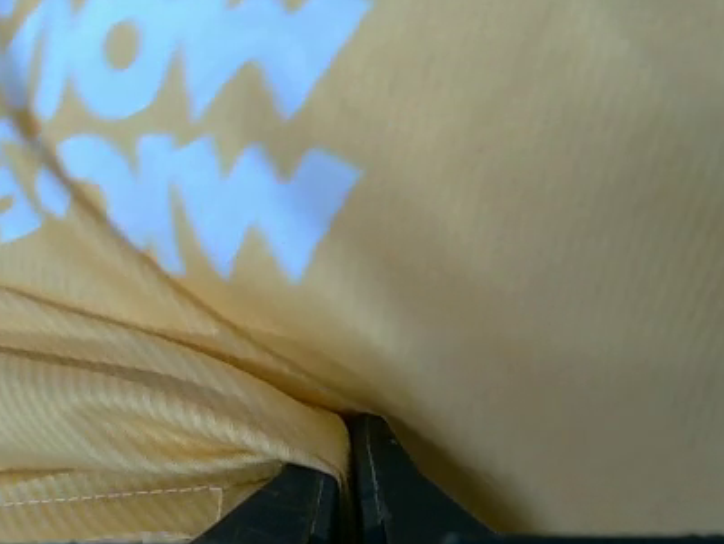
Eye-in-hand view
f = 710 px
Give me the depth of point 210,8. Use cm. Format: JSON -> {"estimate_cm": 16.7}
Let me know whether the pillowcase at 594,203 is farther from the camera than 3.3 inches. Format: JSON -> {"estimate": true}
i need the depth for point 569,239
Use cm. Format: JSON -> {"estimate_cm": 14.5}
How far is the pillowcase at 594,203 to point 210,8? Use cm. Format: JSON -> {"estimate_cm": 9.6}
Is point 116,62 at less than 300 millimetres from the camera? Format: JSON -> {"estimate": true}
